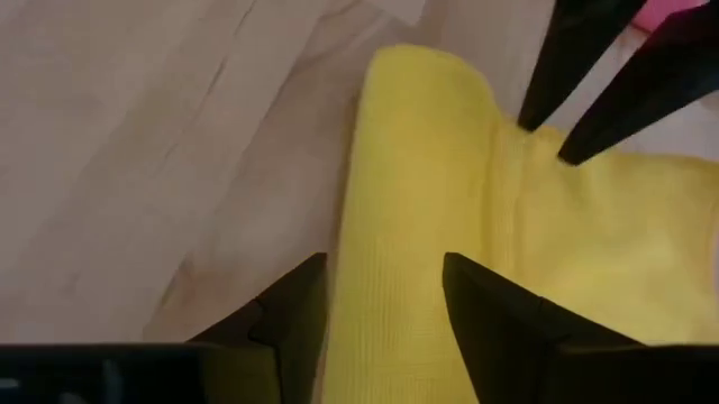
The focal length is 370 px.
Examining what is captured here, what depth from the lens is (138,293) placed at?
126 millimetres

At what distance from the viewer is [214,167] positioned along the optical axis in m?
0.145

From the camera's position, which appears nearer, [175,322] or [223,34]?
[175,322]

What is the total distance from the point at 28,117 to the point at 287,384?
138 millimetres

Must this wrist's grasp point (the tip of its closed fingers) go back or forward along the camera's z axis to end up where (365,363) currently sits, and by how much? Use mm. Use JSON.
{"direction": "forward", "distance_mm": 28}

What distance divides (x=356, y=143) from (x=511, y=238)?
8.7cm

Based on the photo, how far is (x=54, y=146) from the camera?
0.129m

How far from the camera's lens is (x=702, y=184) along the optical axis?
0.224 metres

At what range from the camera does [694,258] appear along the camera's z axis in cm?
21.0

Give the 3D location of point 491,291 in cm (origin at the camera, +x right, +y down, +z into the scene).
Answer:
(2.9, 1.9, 7.9)

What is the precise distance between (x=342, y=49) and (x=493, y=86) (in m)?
0.087

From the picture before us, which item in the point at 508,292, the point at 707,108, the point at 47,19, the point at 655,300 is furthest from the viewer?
the point at 707,108

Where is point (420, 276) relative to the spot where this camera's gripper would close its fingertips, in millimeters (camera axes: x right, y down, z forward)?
(16, 12, 43)

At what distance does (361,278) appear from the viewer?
0.144m

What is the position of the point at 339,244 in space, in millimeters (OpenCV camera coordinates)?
(-7, 16, 149)

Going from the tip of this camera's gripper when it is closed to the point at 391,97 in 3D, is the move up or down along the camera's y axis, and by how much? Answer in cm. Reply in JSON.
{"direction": "up", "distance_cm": 6.8}

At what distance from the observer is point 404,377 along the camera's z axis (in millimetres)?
140

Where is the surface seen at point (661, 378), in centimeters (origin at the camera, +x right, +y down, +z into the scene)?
(3.4, 1.9, 4.0)

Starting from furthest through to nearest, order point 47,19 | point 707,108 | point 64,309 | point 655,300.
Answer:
point 707,108 > point 655,300 > point 47,19 > point 64,309

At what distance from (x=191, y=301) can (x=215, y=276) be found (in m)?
0.011

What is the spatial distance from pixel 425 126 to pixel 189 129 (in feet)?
0.334

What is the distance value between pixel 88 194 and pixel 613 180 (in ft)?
0.830

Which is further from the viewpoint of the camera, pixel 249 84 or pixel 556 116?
pixel 556 116

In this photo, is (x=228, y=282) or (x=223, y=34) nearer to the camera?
(x=228, y=282)

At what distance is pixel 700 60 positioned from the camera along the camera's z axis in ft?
0.380

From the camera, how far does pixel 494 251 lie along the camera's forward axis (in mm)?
170

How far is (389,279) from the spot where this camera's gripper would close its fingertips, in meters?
0.039
